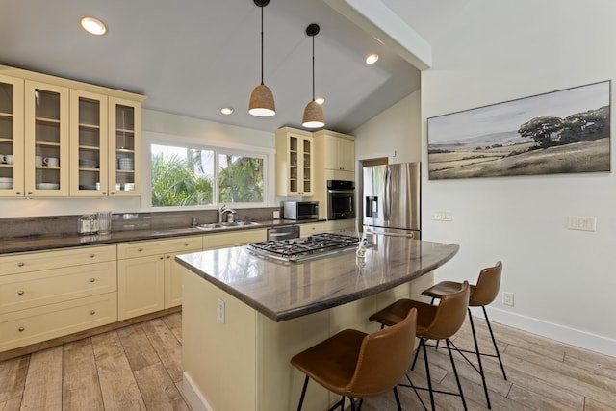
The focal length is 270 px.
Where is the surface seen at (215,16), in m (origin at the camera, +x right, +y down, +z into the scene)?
(-0.84, -1.71, 2.46)

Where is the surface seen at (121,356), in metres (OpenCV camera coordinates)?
(-1.55, 1.26, 2.26)

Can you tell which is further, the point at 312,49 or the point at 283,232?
the point at 283,232

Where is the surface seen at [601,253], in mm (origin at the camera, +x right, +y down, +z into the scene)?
(2507, 412, 2320)

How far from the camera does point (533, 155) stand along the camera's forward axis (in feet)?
8.50

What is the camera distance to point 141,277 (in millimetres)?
2795

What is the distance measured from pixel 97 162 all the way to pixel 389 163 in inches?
159

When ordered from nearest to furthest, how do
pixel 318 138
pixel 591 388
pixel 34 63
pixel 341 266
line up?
pixel 341 266 → pixel 591 388 → pixel 34 63 → pixel 318 138

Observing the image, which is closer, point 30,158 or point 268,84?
point 30,158

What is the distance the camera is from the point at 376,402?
5.77 feet

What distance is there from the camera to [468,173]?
9.85 feet

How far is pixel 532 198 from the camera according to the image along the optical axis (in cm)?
264

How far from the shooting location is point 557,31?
2482 mm

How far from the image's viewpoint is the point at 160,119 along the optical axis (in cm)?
347

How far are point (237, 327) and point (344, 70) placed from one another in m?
3.37

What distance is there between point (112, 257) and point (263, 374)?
7.21 ft

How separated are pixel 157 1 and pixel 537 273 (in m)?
4.18

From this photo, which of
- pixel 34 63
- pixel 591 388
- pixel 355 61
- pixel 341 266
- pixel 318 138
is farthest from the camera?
pixel 318 138

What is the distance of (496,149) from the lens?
9.21ft

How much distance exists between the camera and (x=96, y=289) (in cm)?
255

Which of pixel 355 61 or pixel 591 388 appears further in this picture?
pixel 355 61

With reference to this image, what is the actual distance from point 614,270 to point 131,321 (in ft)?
14.6

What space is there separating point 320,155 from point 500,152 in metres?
2.64
